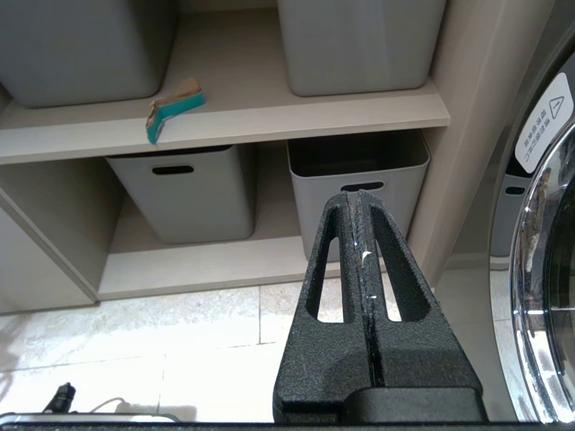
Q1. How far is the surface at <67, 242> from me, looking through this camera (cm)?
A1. 80.1 centimeters

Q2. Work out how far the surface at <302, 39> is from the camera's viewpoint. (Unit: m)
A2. 0.545 meters

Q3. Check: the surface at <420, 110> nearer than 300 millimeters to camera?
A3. no

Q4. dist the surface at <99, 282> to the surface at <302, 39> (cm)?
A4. 70.7 centimeters

